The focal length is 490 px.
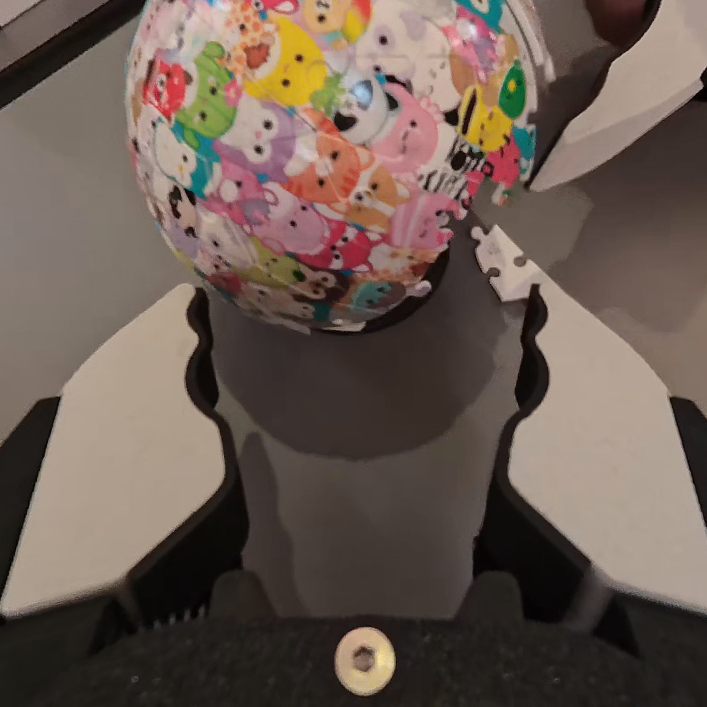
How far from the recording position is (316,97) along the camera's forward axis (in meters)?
0.099

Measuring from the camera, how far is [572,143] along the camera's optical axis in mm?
149

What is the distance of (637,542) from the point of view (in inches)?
2.53

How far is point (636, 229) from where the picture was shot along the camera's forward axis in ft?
0.724

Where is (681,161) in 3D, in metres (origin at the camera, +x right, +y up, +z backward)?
(0.164, 0.096, -0.231)

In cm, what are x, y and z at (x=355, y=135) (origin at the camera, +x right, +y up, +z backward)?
(0.1, 4.7, -10.1)

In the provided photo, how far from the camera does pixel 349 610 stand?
180 mm

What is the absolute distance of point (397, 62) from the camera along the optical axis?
9.8cm

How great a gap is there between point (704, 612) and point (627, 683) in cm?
1.7

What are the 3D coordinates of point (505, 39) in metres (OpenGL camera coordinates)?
(0.036, 0.073, -0.108)

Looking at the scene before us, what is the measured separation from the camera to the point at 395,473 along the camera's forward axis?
0.193 meters

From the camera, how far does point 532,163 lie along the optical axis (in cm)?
13.0

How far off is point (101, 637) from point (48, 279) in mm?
208

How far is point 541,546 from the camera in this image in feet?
0.220
